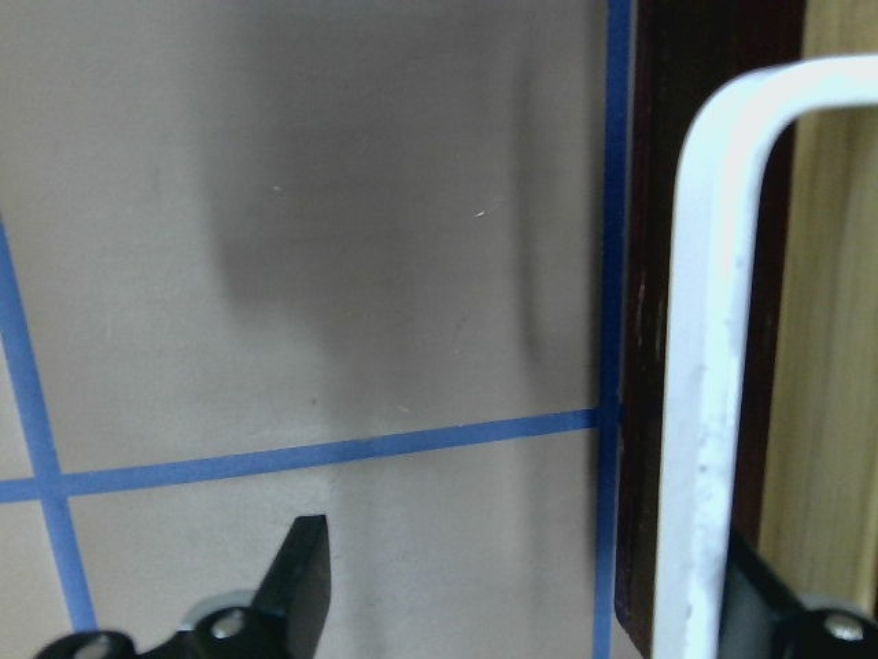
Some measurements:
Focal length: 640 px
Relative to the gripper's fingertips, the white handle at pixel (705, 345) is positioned 0.04 m right, 0.04 m up and 0.02 m back.
